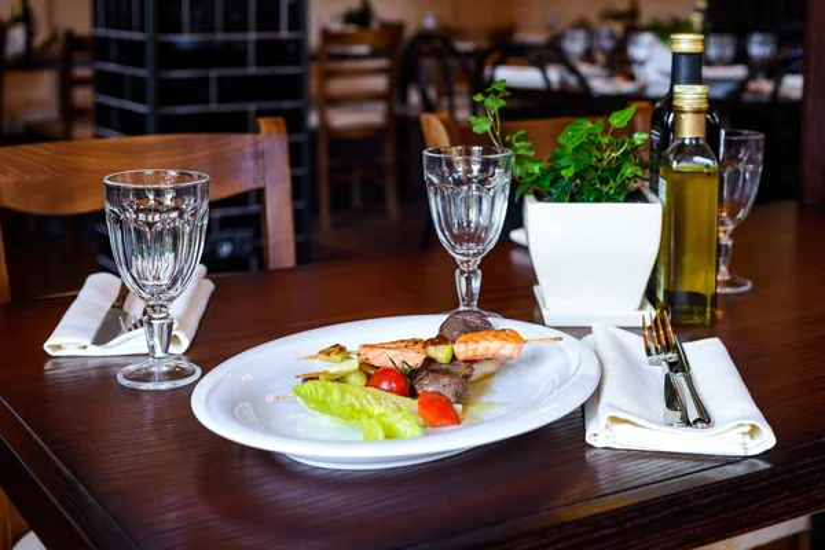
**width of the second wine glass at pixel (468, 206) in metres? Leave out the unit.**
0.07

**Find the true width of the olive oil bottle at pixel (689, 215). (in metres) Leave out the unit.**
0.05

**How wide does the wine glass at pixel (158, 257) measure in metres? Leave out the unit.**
0.07

